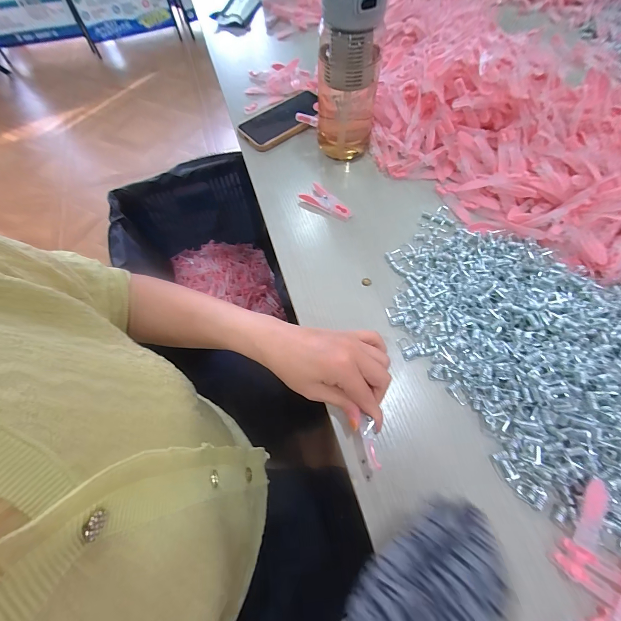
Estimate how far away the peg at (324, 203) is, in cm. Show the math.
Endpoints: (299, 193), (349, 218)
Physical size ≈ 8.0 cm
Apparent size = √((349 - 299)² + (218 - 193)²) = 56 px
Focal length ≈ 300 px
Depth = focal length × physical size / apparent size = 300 × 8.0 / 56 = 42.9 cm
